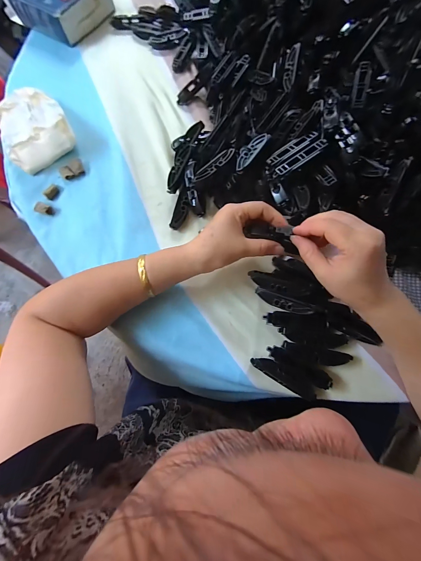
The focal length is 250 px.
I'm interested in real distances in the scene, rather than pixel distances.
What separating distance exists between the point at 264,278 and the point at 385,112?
27.5 centimetres

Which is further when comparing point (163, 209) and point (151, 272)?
point (163, 209)

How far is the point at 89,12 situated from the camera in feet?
1.634

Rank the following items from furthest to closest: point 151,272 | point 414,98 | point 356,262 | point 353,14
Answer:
point 353,14 → point 414,98 → point 151,272 → point 356,262

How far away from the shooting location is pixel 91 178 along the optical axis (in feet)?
1.345

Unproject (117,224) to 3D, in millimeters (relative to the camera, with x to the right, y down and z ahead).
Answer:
(-140, -84, 381)

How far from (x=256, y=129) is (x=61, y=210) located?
32.1 centimetres

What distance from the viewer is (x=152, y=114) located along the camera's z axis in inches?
17.48

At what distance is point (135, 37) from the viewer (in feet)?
1.681

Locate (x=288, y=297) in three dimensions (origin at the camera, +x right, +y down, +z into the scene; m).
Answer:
(0.096, 0.021, 0.312)

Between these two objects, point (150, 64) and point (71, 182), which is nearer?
point (71, 182)

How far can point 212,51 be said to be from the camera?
0.453 meters

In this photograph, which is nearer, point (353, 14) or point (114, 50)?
point (353, 14)

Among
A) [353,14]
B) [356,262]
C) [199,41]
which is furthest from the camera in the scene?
[199,41]

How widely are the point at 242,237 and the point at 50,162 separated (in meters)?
0.353

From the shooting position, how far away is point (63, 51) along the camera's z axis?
51.2cm

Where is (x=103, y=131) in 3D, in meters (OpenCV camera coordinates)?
(-0.184, -0.258, 0.437)

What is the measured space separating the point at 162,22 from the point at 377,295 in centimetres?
63.5

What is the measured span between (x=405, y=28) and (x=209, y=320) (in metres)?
0.460

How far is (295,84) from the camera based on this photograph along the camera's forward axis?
37.9 cm

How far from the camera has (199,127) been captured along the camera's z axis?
38.9cm

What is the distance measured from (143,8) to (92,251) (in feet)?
1.814

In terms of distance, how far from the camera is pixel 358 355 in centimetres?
31.0
